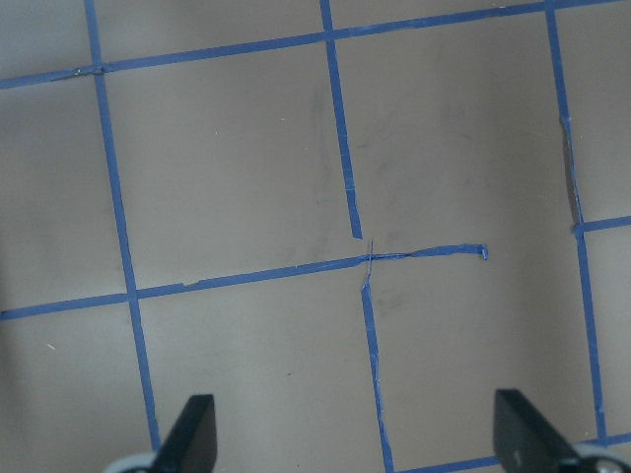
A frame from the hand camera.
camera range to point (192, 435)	4.8 in
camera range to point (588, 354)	19.6 in
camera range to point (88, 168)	18.8 in
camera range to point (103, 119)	18.7 in
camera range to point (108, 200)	18.8 in
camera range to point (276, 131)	18.9 in
